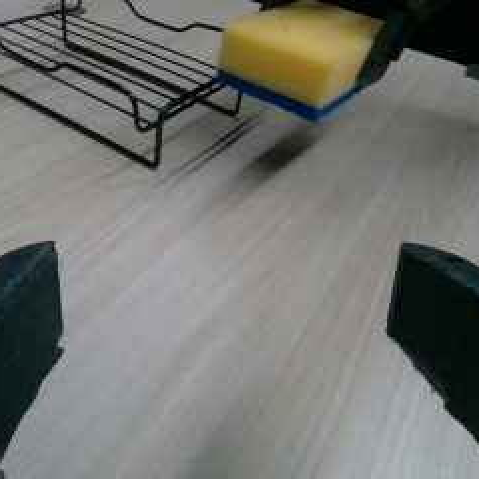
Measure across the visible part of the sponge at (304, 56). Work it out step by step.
Physical span: about 8.0 cm
Endpoints: (222, 30), (356, 73)
Span in pixels = sqrt((356 - 222)^2 + (73 - 30)^2) = 141 px
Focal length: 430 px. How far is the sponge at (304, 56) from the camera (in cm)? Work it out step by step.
Distance from the camera = focal length * physical span / span in pixels = 430 * 8.0 / 141 = 24.4 cm
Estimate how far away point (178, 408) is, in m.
0.177
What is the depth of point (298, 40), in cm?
23.0
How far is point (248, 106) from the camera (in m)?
0.377
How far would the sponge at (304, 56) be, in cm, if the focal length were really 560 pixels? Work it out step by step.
Distance from the camera = focal length * physical span / span in pixels = 560 * 8.0 / 141 = 31.8 cm
